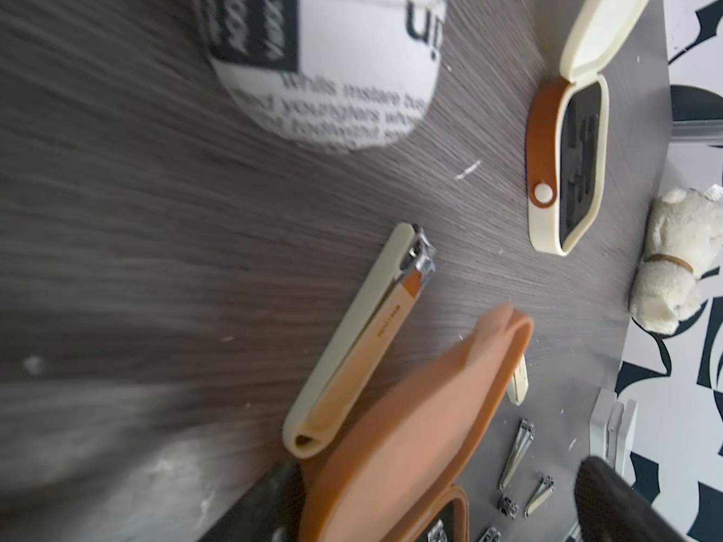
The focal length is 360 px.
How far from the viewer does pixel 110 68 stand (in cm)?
8.4

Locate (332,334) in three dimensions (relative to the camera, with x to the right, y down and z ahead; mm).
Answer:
(-9, 21, 135)

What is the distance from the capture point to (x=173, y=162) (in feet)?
0.309

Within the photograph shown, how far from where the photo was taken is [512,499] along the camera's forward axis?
1.007ft

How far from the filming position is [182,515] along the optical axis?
111 millimetres

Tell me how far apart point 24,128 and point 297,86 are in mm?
49

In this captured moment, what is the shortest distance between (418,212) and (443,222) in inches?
0.75

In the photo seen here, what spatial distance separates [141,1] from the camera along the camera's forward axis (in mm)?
85

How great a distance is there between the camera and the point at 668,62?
20.17 inches

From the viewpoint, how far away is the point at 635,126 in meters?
0.401

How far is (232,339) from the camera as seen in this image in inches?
4.35

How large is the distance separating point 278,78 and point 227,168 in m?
0.031

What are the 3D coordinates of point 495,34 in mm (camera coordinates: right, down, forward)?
(67, -109, 169)

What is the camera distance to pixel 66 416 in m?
0.091

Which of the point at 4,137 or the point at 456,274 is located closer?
the point at 4,137

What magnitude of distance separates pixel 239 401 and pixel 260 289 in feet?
0.105

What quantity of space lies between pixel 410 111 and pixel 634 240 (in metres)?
0.617

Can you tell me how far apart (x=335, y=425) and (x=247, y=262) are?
0.063 metres

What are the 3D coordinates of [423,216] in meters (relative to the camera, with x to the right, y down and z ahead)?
(0.029, -0.022, 0.157)

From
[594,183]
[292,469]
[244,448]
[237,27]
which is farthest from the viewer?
[594,183]

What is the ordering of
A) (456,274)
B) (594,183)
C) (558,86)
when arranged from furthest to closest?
(594,183), (558,86), (456,274)

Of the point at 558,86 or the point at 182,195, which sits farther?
the point at 558,86

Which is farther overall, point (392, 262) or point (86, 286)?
point (392, 262)
